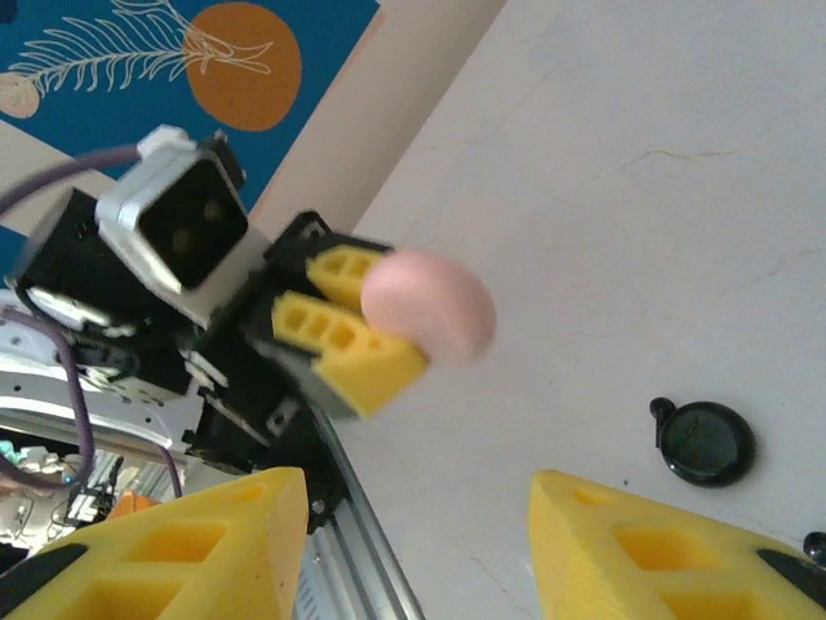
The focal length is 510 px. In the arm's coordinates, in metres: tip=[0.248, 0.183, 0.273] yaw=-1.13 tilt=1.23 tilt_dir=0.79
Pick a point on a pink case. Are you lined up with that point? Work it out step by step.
Pink case: at (433, 304)
Going straight down, the gripper lands at: (791, 607)
Error right in the picture ≈ -0.019 m
Error up in the picture ≈ 0.066 m
Picture right, in the arm's axes = (cos(yaw), sin(yaw)) = (cos(-1.13), sin(-1.13)) = (0.427, -0.904)
Picture up, in the arm's axes = (-sin(yaw), cos(yaw)) = (0.904, 0.427)
Move = error right × picture right + error up × picture up = -0.019 × (0.427, -0.904) + 0.066 × (0.904, 0.427) = (0.052, 0.045) m
New position = tip + move = (0.248, 0.183) + (0.052, 0.045) = (0.300, 0.228) m
Length of the move = √(0.052² + 0.045²) = 0.069 m
Lined up (within 0.02 m)? 0.069 ≥ 0.02, so no
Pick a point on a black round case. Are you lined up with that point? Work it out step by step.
Black round case: at (705, 442)
Going straight down, the gripper lands at: (791, 607)
Error right in the picture ≈ -0.008 m
Error up in the picture ≈ 0.080 m
Picture right, in the arm's axes = (cos(yaw), sin(yaw)) = (cos(-1.13), sin(-1.13)) = (0.427, -0.904)
Picture up, in the arm's axes = (-sin(yaw), cos(yaw)) = (0.904, 0.427)
Move = error right × picture right + error up × picture up = -0.008 × (0.427, -0.904) + 0.080 × (0.904, 0.427) = (0.069, 0.041) m
New position = tip + move = (0.248, 0.183) + (0.069, 0.041) = (0.317, 0.224) m
Length of the move = √(0.069² + 0.041²) = 0.080 m
Lined up (within 0.02 m)? 0.080 ≥ 0.02, so no
